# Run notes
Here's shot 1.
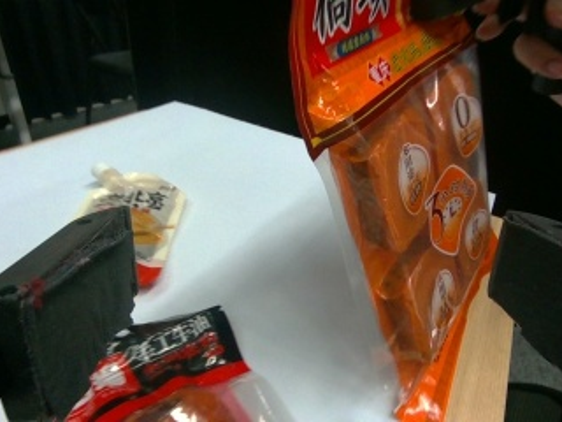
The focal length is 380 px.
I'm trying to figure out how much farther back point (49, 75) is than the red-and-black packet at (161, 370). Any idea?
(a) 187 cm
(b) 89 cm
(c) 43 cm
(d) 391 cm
(a)
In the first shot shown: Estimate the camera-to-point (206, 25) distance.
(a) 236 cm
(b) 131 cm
(b)
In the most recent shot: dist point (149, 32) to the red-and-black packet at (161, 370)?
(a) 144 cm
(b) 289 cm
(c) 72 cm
(a)
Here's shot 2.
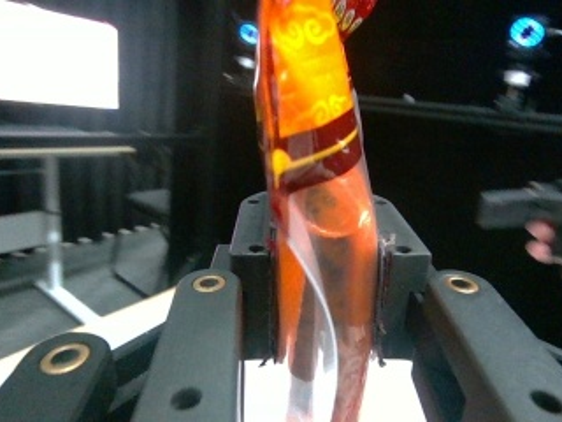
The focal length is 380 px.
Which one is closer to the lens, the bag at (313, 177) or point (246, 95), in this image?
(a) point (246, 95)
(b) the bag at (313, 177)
(b)
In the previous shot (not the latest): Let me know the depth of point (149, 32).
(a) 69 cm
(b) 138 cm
(b)
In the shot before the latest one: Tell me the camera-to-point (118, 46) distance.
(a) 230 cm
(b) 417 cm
(a)
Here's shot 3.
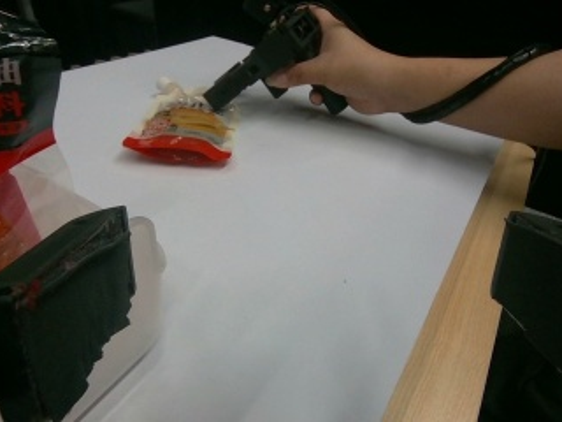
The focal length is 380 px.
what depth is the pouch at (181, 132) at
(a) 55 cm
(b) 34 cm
(b)
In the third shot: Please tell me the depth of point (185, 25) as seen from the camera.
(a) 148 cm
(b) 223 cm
(a)
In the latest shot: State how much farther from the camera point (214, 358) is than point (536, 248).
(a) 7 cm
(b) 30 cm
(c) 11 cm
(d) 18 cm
(c)
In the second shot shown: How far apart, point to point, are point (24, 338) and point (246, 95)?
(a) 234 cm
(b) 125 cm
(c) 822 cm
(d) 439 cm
(b)
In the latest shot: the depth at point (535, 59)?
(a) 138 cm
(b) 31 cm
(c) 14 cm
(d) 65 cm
(b)
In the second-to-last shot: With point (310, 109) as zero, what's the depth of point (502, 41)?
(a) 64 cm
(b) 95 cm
(b)
